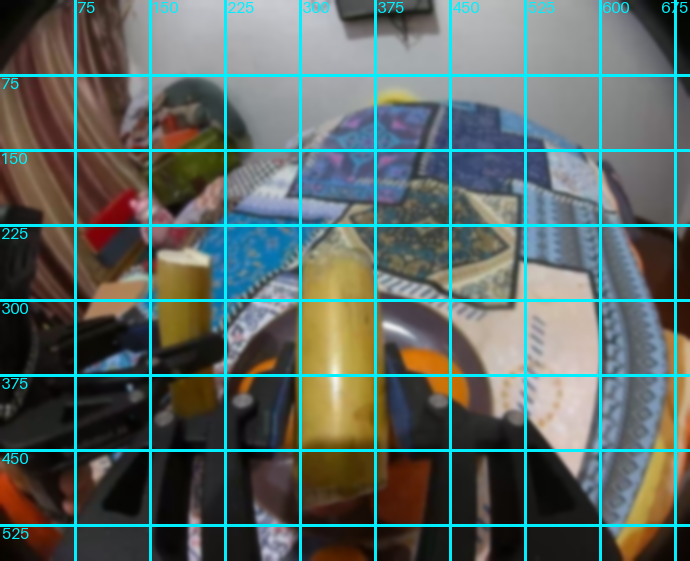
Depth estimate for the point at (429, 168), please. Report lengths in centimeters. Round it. About 34 centimeters
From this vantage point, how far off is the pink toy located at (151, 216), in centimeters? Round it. About 74 centimeters
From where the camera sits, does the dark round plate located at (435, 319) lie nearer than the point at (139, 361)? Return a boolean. False
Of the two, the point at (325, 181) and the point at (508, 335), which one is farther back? The point at (325, 181)
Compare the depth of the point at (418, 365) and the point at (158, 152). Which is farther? The point at (158, 152)
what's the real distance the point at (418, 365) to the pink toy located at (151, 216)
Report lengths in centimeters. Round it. About 95 centimeters
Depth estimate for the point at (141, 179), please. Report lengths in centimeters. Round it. About 119 centimeters
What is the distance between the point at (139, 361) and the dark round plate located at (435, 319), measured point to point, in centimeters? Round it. About 20 centimeters
